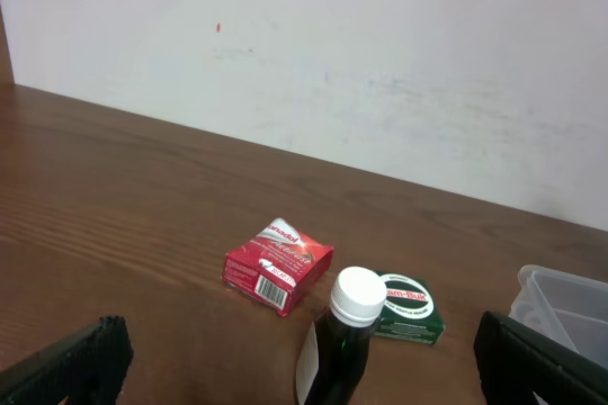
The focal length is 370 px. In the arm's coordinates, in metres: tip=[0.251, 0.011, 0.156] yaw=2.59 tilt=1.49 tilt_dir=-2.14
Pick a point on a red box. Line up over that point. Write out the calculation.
Red box: at (275, 266)
Where the gripper would land: below the image
Gap right in the image ≈ 0.015 m
Gap up in the image ≈ 0.180 m
Image right, in the arm's axes = (cos(yaw), sin(yaw)) = (cos(2.59), sin(2.59)) = (-0.852, 0.524)
Image up, in the arm's axes = (-sin(yaw), cos(yaw)) = (-0.524, -0.852)
Move = gap right · image right + gap up · image up = 0.015 · (-0.852, 0.524) + 0.180 · (-0.524, -0.852) = (-0.107, -0.145) m
Target = tip + move = (0.251, 0.011) + (-0.107, -0.145) = (0.144, -0.134) m
Length of the move = √((-0.107)² + (-0.145)²) = 0.180 m
Lined up to begin with (within 0.02 m)? 0.180 ≥ 0.02, so no
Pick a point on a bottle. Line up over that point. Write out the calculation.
Bottle: at (334, 349)
Where the gripper would land: below the image
Gap right in the image ≈ 0.048 m
Gap up in the image ≈ 0.075 m
Image right, in the arm's axes = (cos(yaw), sin(yaw)) = (cos(2.59), sin(2.59)) = (-0.852, 0.524)
Image up, in the arm's axes = (-sin(yaw), cos(yaw)) = (-0.524, -0.852)
Move = gap right · image right + gap up · image up = 0.048 · (-0.852, 0.524) + 0.075 · (-0.524, -0.852) = (-0.080, -0.039) m
Target = tip + move = (0.251, 0.011) + (-0.080, -0.039) = (0.171, -0.028) m
Length of the move = √((-0.080)² + (-0.039)²) = 0.089 m
Lined up to begin with (within 0.02 m)? 0.089 ≥ 0.02, so no
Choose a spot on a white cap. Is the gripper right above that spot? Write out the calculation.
White cap: at (360, 288)
Where the gripper would land: below the image
Gap right in the image ≈ 0.053 m
Gap up in the image ≈ 0.086 m
Image right, in the arm's axes = (cos(yaw), sin(yaw)) = (cos(2.59), sin(2.59)) = (-0.852, 0.524)
Image up, in the arm's axes = (-sin(yaw), cos(yaw)) = (-0.524, -0.852)
Move = gap right · image right + gap up · image up = 0.053 · (-0.852, 0.524) + 0.086 · (-0.524, -0.852) = (-0.090, -0.045) m
Target = tip + move = (0.251, 0.011) + (-0.090, -0.045) = (0.161, -0.034) m
Length of the move = √((-0.090)² + (-0.045)²) = 0.101 m
Lined up (within 0.02 m)? 0.101 ≥ 0.02, so no
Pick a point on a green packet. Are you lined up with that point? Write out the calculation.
Green packet: at (410, 318)
Where the gripper would land: below the image
Gap right in the image ≈ 0.137 m
Gap up in the image ≈ 0.156 m
Image right, in the arm's axes = (cos(yaw), sin(yaw)) = (cos(2.59), sin(2.59)) = (-0.852, 0.524)
Image up, in the arm's axes = (-sin(yaw), cos(yaw)) = (-0.524, -0.852)
Move = gap right · image right + gap up · image up = 0.137 · (-0.852, 0.524) + 0.156 · (-0.524, -0.852) = (-0.198, -0.061) m
Target = tip + move = (0.251, 0.011) + (-0.198, -0.061) = (0.053, -0.050) m
Length of the move = √((-0.198)² + (-0.061)²) = 0.207 m
Lined up (within 0.02 m)? 0.207 ≥ 0.02, so no
